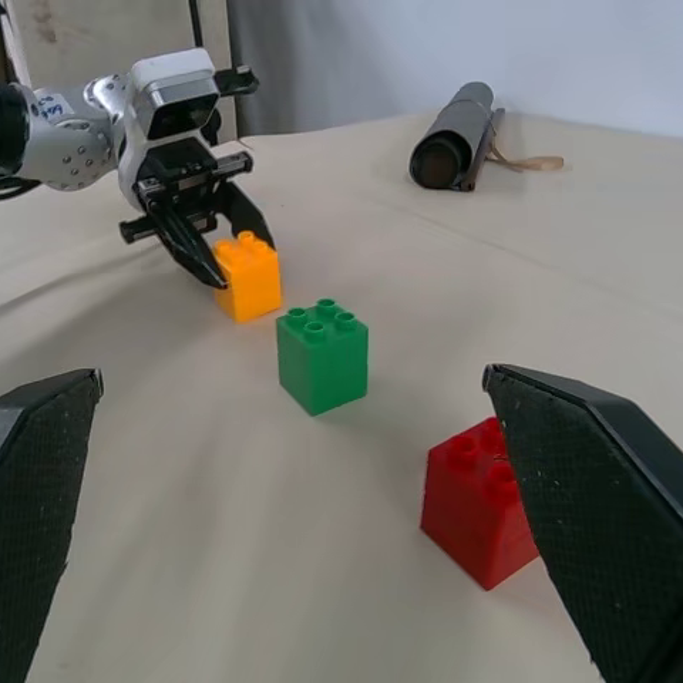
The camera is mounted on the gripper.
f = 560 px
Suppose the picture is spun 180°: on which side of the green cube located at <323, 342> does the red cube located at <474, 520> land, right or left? left
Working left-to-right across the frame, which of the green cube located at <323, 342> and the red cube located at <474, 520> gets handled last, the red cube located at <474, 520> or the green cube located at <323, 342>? the red cube
